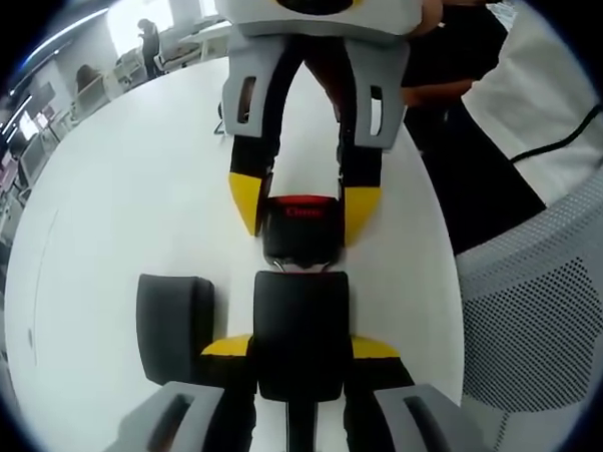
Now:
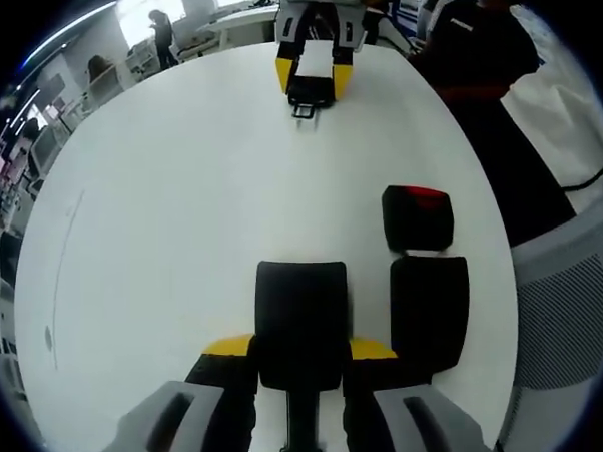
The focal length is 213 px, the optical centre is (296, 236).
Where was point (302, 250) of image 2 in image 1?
[192, 253]
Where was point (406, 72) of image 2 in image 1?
hidden
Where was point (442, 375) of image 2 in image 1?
hidden
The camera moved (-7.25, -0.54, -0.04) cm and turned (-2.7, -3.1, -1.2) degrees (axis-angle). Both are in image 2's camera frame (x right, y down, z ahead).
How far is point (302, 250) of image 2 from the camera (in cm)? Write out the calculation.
Same point in image 1: (192, 253)
Lens distortion: too large to triangulate
Depth by eye ≈ 14.7 cm
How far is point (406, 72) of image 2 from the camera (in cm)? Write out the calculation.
Same point in image 1: hidden, so can't triangulate
Depth by eye ≈ 26.0 cm
